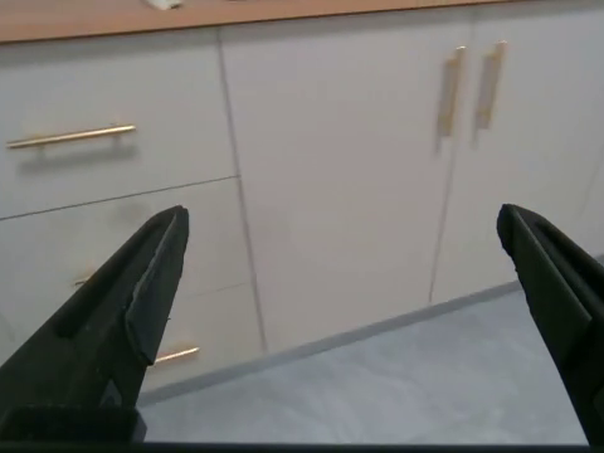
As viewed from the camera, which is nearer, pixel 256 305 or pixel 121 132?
pixel 121 132

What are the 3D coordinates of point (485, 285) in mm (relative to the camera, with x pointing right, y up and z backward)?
(537, -172, -1197)

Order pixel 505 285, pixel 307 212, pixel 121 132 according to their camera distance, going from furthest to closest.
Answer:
pixel 505 285, pixel 307 212, pixel 121 132

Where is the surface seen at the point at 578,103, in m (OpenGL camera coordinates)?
(0.612, 0.272, -0.893)

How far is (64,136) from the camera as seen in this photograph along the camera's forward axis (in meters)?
0.56

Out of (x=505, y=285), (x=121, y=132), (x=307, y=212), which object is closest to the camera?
(x=121, y=132)

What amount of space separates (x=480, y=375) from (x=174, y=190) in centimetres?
81.5

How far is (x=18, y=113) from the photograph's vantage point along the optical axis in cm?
52.6

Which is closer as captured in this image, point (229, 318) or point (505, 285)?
point (229, 318)

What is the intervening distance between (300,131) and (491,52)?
38.0 centimetres

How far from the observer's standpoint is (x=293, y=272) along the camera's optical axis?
0.88 meters

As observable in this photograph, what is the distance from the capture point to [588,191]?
3.677 feet

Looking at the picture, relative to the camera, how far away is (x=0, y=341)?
0.71m

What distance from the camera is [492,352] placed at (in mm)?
1021

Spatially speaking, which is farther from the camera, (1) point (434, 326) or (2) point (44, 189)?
(1) point (434, 326)

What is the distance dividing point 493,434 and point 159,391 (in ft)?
2.43

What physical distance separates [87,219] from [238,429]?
1.779 feet

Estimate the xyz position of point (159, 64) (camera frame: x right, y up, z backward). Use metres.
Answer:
(-0.188, 0.214, -0.552)

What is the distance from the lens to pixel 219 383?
961 mm

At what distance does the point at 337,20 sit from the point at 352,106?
142mm

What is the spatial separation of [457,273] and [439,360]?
243mm

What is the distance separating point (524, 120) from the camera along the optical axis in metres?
0.86

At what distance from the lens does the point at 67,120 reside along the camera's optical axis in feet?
1.81
